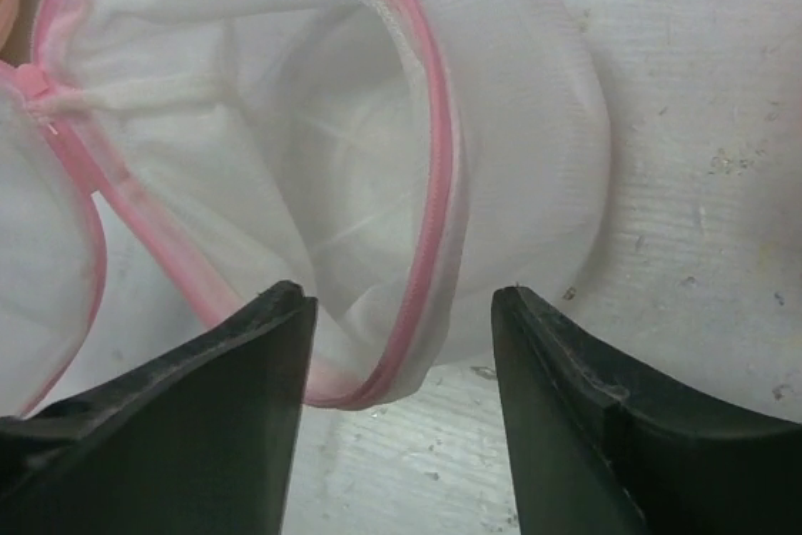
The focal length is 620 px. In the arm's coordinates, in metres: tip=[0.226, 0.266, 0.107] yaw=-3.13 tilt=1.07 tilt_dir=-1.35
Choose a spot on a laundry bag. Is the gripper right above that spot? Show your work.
Laundry bag: at (313, 93)
Where the gripper would land: (499, 304)
Offset right in the image ≈ -0.066 m
Offset up in the image ≈ 0.084 m
Image right, in the arm's axes = (cos(yaw), sin(yaw)) = (cos(-3.13), sin(-3.13)) = (-1.000, -0.012)
Image up, in the arm's axes = (-sin(yaw), cos(yaw)) = (0.012, -1.000)
Move = offset right × image right + offset up × image up = -0.066 × (-1.000, -0.012) + 0.084 × (0.012, -1.000) = (0.067, -0.083) m
Goal = tip + move = (0.226, 0.266) + (0.067, -0.083) = (0.293, 0.183) m
Length of the move = √(0.067² + (-0.083)²) = 0.107 m
Lined up (within 0.02 m)? 0.107 ≥ 0.02, so no
